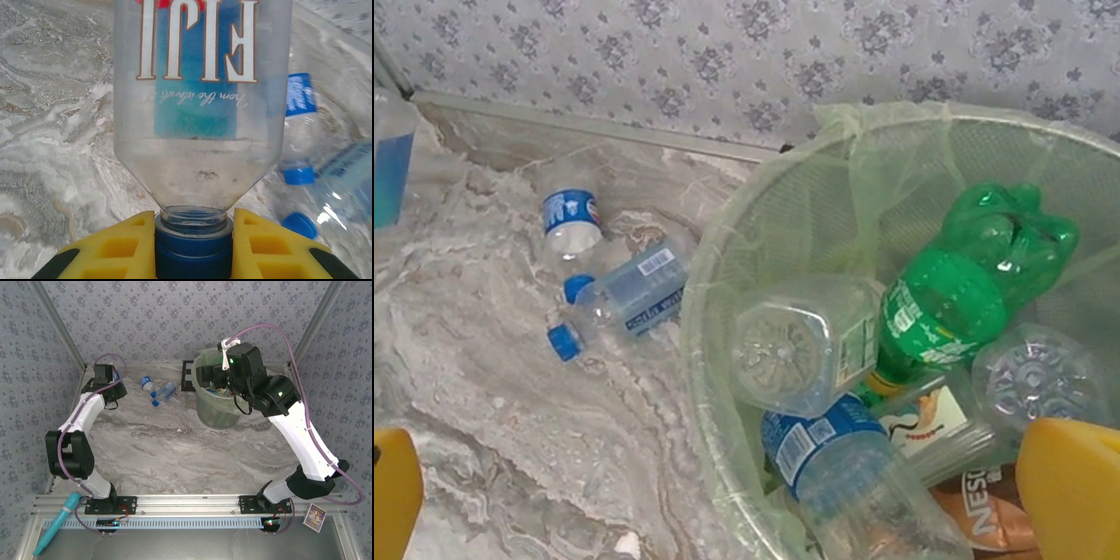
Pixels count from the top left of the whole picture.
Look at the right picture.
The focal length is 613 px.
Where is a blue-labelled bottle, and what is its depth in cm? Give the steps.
Position in the image: (836, 462)
Endpoints: (815, 536), (910, 466)
Apparent span = √((910 - 815)² + (536 - 466)²) = 118 px
Real span ≈ 6.2 cm
Distance = focal length · real span / apparent span = 613 · 6.2 / 118 = 32.2 cm
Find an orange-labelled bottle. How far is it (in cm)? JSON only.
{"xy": [992, 524], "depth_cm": 30.1}
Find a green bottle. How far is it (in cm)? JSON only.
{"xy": [964, 283], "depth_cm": 30.7}
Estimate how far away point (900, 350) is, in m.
0.349
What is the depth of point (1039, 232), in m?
0.290
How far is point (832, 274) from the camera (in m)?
0.373
